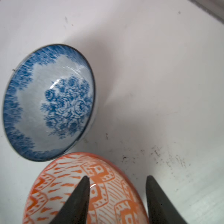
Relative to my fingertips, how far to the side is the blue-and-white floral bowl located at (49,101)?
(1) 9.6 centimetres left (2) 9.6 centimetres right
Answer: 1
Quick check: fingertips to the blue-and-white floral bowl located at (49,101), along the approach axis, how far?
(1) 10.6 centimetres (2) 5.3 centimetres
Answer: 1
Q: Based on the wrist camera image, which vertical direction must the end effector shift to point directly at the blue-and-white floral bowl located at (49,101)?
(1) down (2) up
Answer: 2
